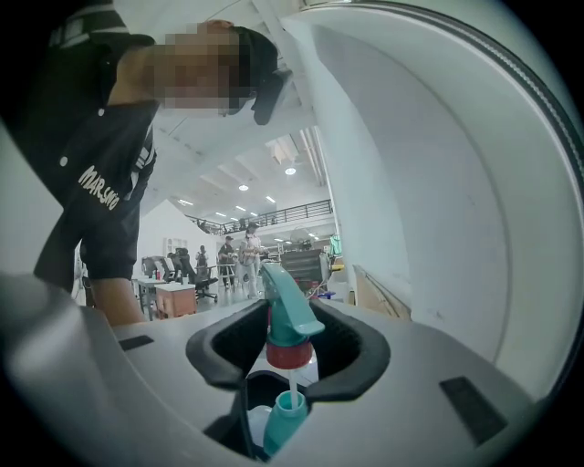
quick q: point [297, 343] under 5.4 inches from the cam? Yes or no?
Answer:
yes
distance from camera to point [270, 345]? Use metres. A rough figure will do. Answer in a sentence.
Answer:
Relative to the camera, point [270, 345] sits at a depth of 0.08 metres.
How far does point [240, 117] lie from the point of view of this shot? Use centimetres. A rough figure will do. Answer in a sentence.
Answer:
From the viewpoint of this photo, point [240, 117] is 148 centimetres away.
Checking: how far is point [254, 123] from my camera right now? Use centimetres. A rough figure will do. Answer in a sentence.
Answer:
From where the picture was taken, point [254, 123] is about 162 centimetres away.
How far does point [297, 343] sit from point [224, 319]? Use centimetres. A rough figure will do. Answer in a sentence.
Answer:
In the real scene, point [224, 319] and point [297, 343] are separated by 5 centimetres, point to point.
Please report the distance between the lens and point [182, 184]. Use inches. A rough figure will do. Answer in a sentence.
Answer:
Looking through the camera, point [182, 184] is about 91 inches away.
